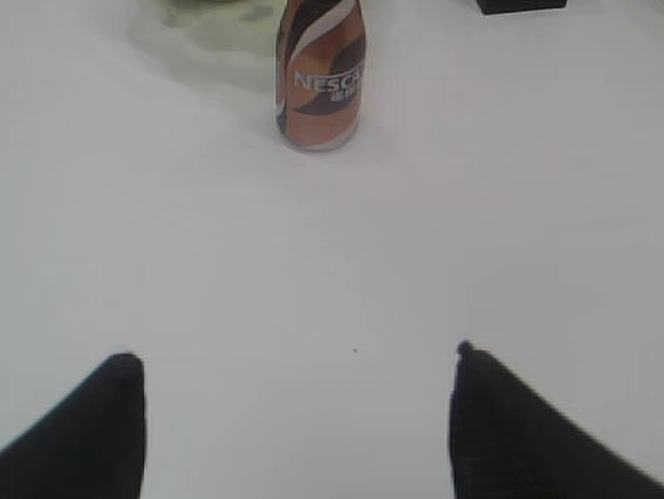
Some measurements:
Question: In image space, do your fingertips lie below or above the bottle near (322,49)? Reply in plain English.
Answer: The fingertips appear below the bottle near (322,49) in the image.

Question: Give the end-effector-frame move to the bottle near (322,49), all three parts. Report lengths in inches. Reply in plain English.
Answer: 1 inch right, 1 inch up and 13 inches forward, relative to the hand.

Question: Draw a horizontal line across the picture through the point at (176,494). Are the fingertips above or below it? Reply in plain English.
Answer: In the picture, the fingertips are above the point at (176,494).

